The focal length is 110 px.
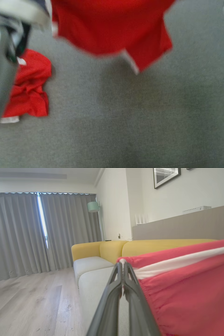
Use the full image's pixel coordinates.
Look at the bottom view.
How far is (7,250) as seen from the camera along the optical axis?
9.481 feet

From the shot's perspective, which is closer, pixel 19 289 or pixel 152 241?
pixel 152 241

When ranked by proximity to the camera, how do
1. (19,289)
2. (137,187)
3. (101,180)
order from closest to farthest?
(137,187), (19,289), (101,180)

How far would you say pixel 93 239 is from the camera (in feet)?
11.678

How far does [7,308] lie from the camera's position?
4.775ft

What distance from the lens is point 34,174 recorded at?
2.789 m

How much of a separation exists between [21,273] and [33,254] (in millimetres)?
559

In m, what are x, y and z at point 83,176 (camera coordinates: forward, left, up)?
(3.055, 0.718, 1.947)

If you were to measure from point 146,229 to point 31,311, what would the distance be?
1706 millimetres

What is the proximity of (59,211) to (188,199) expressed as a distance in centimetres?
308.3

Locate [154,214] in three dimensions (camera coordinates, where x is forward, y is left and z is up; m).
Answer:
(1.682, -0.633, 0.565)

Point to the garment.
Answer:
(206, 289)

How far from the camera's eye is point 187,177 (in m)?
1.136

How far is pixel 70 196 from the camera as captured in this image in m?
3.299

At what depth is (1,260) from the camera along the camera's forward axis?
2849 millimetres

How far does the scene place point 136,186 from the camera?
5.975 ft

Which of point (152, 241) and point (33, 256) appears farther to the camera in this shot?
point (33, 256)

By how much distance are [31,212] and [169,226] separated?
3.279m
